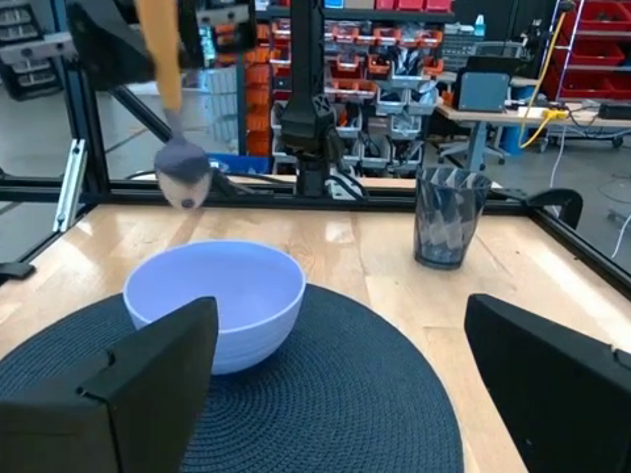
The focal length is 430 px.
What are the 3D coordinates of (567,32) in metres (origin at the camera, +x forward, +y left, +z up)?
(3.759, -2.173, 1.769)

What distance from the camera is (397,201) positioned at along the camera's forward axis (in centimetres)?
71.5

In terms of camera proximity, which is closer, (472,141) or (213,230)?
(213,230)

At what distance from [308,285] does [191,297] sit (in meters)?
0.14

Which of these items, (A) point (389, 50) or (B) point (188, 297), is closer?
(B) point (188, 297)

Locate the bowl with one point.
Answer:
[216, 296]

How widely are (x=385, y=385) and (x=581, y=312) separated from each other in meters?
0.27

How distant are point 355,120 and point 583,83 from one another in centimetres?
274.3

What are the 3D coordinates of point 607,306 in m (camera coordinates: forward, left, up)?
(0.488, -0.328, -0.079)

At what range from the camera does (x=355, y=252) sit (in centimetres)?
58.2

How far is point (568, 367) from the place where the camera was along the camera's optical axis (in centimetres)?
7.2

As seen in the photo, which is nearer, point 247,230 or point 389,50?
point 247,230

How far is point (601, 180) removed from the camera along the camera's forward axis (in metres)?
3.78

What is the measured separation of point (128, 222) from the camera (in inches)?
25.00

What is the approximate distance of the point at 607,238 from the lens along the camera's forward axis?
2686 mm

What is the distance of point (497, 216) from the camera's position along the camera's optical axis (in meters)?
0.72

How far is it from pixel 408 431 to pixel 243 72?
100.19 inches

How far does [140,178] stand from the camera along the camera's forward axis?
0.78m
